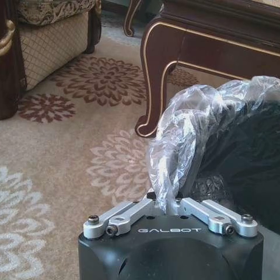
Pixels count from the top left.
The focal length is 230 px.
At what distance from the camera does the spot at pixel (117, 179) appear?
Somewhere near 71 centimetres.
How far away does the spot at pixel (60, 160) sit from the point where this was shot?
Estimated at 73 centimetres.
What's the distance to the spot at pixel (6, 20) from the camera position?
69 centimetres from the camera.
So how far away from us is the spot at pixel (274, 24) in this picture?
It's roughly 58 centimetres from the lens.
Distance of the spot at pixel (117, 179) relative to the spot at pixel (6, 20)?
Around 57 centimetres, point to point.
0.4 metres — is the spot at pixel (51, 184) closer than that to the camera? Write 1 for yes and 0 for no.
0
